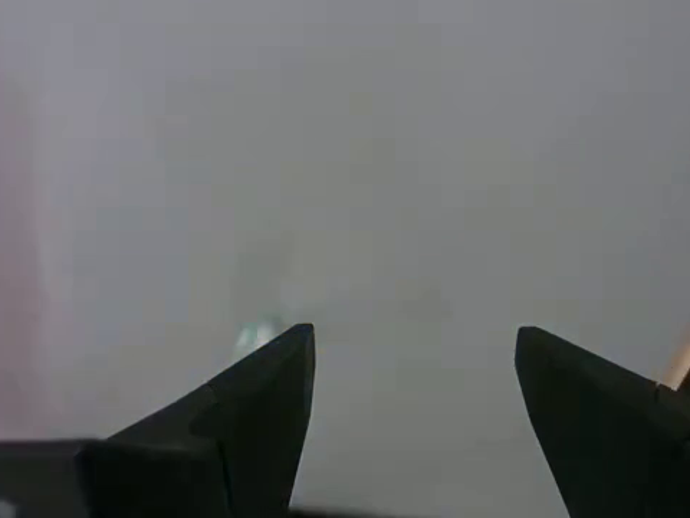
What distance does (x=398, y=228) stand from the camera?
234 millimetres

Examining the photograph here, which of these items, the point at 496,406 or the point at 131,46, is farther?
the point at 496,406

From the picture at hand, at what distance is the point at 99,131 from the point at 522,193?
19.9cm

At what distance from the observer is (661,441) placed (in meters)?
0.06

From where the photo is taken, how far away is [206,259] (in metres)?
0.24

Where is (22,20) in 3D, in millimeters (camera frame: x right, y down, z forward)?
(-129, -95, 195)

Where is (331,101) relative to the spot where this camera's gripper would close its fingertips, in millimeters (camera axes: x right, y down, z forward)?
(-23, -91, 101)

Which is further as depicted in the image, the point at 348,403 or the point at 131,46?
the point at 348,403

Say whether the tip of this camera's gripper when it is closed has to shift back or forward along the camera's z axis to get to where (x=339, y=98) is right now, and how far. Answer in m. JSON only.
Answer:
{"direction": "forward", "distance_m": 0.101}

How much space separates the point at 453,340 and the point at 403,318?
3.3 cm

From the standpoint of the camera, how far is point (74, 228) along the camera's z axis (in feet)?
0.75

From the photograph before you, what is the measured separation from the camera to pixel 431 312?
0.834 ft

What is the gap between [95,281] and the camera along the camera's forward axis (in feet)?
0.79

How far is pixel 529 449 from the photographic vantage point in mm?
297

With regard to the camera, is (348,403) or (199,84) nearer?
(199,84)

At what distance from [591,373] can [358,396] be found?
212 mm

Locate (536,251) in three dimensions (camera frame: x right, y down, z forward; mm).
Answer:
(102, -4, 241)

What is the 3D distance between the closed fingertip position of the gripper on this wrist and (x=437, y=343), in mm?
160

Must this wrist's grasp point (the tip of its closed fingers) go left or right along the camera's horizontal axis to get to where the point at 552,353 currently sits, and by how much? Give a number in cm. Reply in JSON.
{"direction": "right", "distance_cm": 2.2}

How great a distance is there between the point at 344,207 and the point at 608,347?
0.18m

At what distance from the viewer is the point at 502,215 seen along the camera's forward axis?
0.23 meters

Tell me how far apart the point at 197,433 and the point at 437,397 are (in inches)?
9.38

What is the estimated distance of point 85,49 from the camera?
199 mm

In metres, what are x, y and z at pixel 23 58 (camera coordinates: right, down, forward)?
(-0.132, -0.083, 0.200)

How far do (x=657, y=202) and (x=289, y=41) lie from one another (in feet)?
0.66
